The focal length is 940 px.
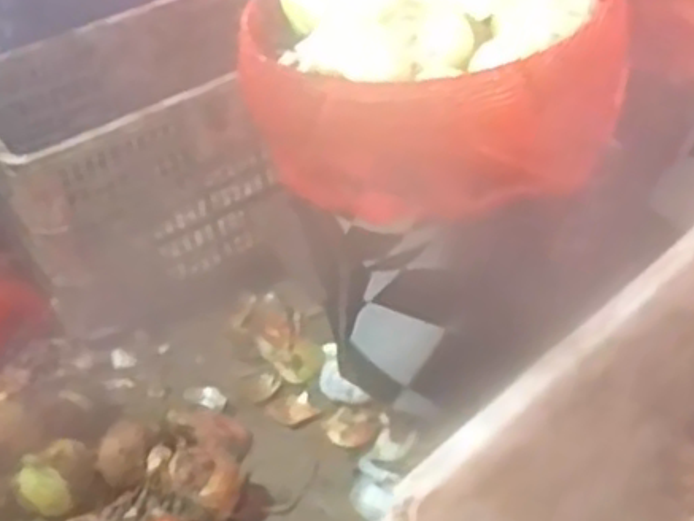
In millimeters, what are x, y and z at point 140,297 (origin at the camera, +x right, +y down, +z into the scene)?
(-275, 49, 1268)

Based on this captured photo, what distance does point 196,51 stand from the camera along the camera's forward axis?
1.499m

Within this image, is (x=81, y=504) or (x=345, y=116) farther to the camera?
(x=81, y=504)

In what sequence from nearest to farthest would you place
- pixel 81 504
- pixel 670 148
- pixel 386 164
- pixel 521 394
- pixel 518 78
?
1. pixel 521 394
2. pixel 518 78
3. pixel 386 164
4. pixel 670 148
5. pixel 81 504

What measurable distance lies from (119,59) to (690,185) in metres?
0.891

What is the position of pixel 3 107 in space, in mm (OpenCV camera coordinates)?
(-493, -221, 1366)

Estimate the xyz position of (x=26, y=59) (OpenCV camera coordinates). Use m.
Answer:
(-0.460, -0.289, 1.359)

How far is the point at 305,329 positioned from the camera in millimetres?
1193

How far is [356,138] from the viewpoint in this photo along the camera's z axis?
733 millimetres

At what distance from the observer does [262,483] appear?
102.0 cm

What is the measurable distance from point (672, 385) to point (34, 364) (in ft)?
2.746

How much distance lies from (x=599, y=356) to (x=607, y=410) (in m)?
0.057

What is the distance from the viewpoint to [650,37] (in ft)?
2.767

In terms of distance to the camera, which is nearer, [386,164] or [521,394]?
[521,394]

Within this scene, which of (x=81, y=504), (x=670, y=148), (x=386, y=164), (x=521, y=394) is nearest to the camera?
(x=521, y=394)

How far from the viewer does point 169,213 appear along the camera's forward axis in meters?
1.246

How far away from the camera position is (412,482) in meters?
0.515

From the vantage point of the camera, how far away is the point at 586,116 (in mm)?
737

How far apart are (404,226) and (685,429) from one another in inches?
11.18

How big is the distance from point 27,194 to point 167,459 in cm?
36.5

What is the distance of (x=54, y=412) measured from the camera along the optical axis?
1074mm

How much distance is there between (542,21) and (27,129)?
2.999 feet

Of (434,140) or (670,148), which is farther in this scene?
(670,148)
